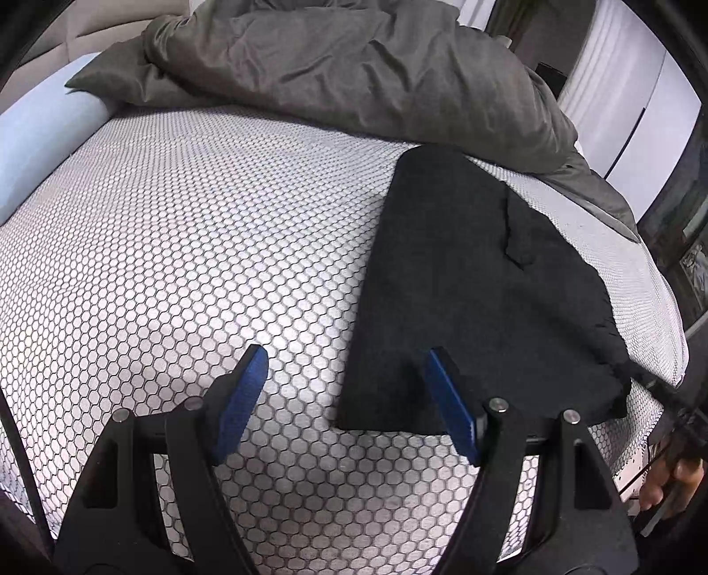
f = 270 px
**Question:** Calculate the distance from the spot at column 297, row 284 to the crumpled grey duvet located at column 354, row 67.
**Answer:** Around 41.8cm.

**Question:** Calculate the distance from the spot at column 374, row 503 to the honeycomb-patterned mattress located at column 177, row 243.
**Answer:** Around 25.0cm.

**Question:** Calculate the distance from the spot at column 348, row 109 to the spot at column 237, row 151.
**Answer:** Around 21.0cm.

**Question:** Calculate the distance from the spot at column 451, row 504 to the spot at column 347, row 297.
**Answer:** Around 18.1cm.

